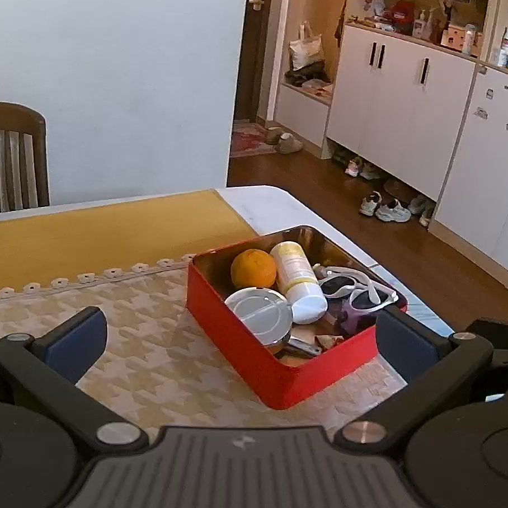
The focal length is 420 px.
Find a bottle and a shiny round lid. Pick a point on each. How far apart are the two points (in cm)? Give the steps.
Bottle: pixel (297, 282), depth ≈ 45.5 cm
Shiny round lid: pixel (266, 313), depth ≈ 41.8 cm
Gap across the image ≈ 4.4 cm
Depth gap = 45.5 − 41.8 = 3.7 cm
Distance = √(gap across the image² + depth gap²) = √(4.4² + 3.7²) = 5.7 cm
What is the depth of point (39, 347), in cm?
9.7
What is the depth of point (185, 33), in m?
1.247
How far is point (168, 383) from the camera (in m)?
0.377
